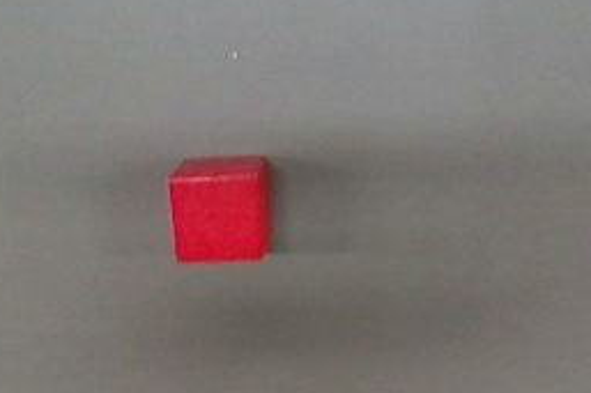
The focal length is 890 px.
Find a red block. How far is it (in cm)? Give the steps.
Pixel: (217, 194)
Edges: (218, 159), (218, 260)
Apparent span = 260 - 159 = 101 px
Actual span: about 5.5 cm
Depth = focal length * actual span / apparent span = 890 * 5.5 / 101 = 48.5 cm
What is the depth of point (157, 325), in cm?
54.9
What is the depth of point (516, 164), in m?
0.51
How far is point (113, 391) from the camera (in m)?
0.56
